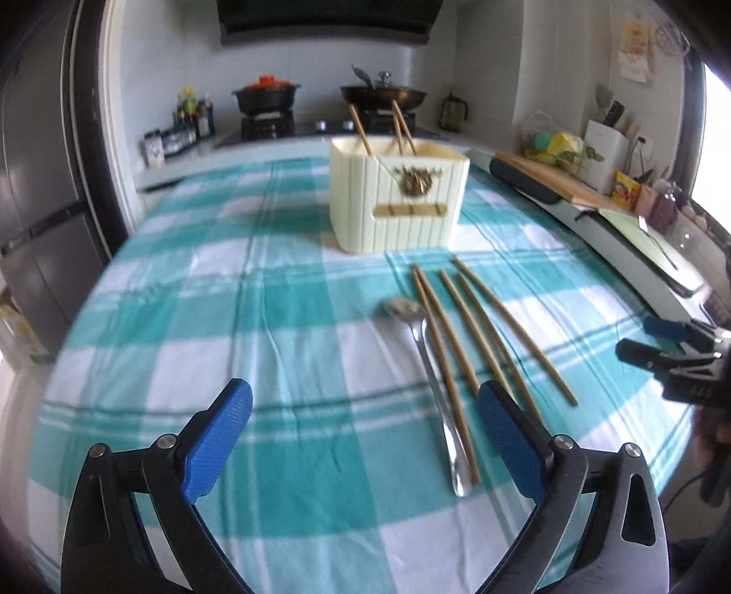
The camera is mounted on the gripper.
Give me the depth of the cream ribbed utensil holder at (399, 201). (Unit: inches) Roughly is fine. 12
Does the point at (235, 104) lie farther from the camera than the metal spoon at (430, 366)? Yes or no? Yes.
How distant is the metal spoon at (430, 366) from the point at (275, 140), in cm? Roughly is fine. 75
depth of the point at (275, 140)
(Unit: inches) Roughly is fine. 27
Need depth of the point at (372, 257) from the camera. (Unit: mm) 343
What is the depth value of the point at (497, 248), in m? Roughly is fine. 0.38
